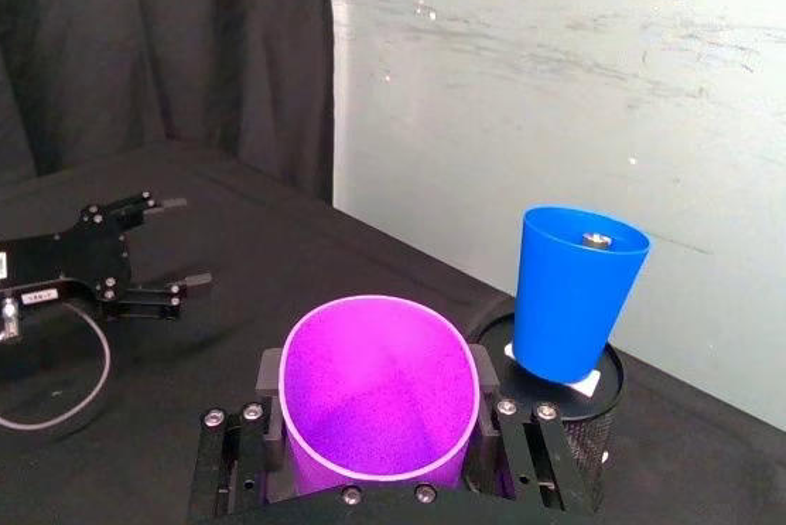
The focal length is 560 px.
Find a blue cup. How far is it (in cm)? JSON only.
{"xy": [573, 293], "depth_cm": 27.4}
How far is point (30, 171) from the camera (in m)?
0.770
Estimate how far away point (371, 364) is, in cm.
17.0
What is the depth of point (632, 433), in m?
0.388
